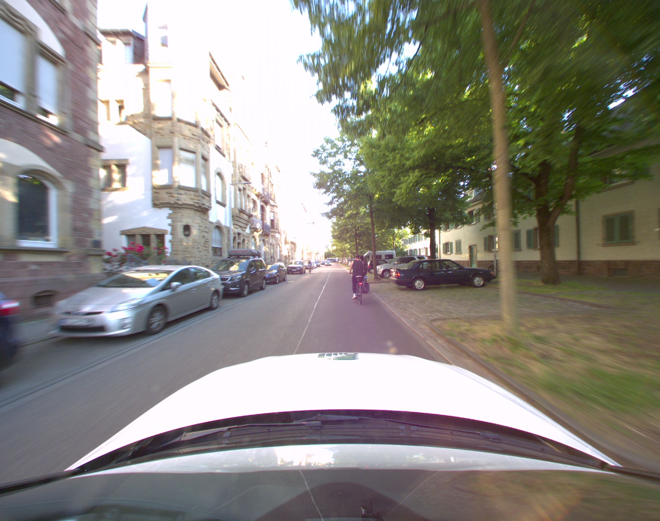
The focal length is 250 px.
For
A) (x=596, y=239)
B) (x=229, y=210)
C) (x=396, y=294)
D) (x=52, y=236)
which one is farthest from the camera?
(x=229, y=210)

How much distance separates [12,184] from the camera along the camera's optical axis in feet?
19.6

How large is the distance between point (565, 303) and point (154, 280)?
39.3 ft

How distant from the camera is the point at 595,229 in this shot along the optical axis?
1303 centimetres

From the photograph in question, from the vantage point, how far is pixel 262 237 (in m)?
26.7

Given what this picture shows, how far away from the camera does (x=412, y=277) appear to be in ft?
37.9

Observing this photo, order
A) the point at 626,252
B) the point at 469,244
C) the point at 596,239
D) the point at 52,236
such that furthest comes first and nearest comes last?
the point at 469,244 → the point at 596,239 → the point at 626,252 → the point at 52,236

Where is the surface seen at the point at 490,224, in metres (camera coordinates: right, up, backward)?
(7.40, 1.62, -11.71)

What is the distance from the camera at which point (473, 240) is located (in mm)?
24470

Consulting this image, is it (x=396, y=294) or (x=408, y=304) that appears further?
(x=396, y=294)

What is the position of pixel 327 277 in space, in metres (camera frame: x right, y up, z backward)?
(-0.61, -1.65, -22.24)

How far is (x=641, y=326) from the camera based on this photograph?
4.67 m

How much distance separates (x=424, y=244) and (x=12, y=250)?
4594 centimetres

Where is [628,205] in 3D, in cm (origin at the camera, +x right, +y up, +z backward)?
(1373, 248, -1152)

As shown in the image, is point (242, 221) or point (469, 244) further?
point (469, 244)

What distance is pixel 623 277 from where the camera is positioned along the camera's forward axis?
38.2 ft

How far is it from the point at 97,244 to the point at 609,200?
2200 cm

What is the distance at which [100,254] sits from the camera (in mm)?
8149

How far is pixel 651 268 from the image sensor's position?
1072 cm

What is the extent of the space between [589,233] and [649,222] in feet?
8.48

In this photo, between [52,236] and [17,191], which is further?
[52,236]

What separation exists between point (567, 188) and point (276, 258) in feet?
94.1

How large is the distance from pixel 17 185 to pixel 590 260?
74.7 feet
